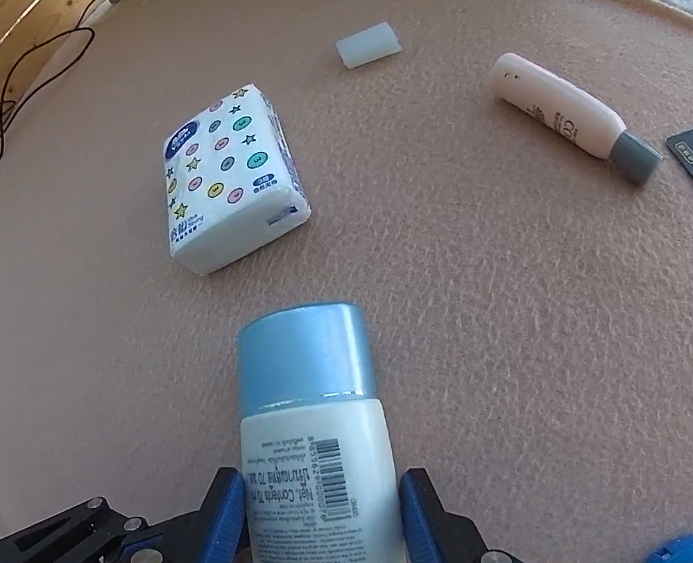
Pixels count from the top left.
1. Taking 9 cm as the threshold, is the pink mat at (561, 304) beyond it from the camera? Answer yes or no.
yes
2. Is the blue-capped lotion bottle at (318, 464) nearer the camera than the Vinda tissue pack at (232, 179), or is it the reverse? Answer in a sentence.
Out of the blue-capped lotion bottle at (318, 464) and the Vinda tissue pack at (232, 179), closest to the camera is the blue-capped lotion bottle.
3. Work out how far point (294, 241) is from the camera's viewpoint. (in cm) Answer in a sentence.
The scene depth at point (294, 241) is 16.1 cm.
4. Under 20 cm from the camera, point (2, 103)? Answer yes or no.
no
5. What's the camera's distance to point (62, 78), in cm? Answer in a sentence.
By my estimate, point (62, 78) is 37.5 cm from the camera.
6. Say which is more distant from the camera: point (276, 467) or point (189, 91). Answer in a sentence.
In terms of distance to the camera, between point (276, 467) and point (189, 91) the larger belongs to point (189, 91).
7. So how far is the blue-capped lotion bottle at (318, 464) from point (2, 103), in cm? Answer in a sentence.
The straight-line distance between the blue-capped lotion bottle at (318, 464) and point (2, 103) is 60.4 cm.
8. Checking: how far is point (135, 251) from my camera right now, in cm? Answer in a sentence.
Seen from the camera, point (135, 251) lies at a depth of 19.5 cm.
